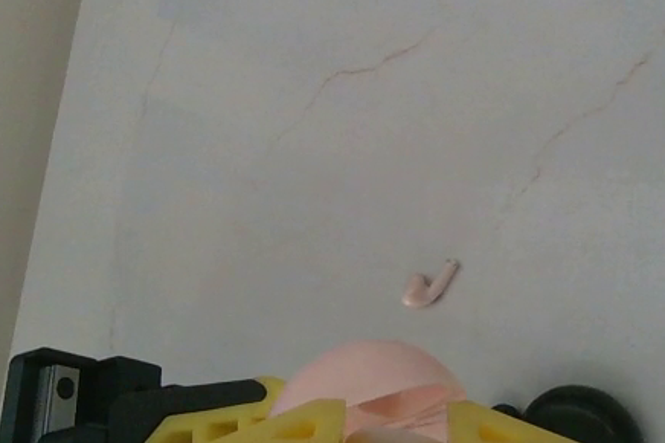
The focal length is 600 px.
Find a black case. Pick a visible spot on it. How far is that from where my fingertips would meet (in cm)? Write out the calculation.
Where the fingertips would meet: pixel (399, 432), depth ≈ 9.4 cm
Black case: pixel (581, 419), depth ≈ 22.4 cm
Ahead = object depth - fingertip depth = 22.4 - 9.4 = 13.0 cm
Right of the fingertips ≈ 7.1 cm
Down from the fingertips ≈ 4.3 cm
Straight-line distance = √(ahead² + right² + down²) = √(13.0² + 7.1² + 4.3²) = 15.4 cm
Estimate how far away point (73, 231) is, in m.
0.56
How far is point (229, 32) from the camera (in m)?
0.45
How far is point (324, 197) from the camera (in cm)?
35.6
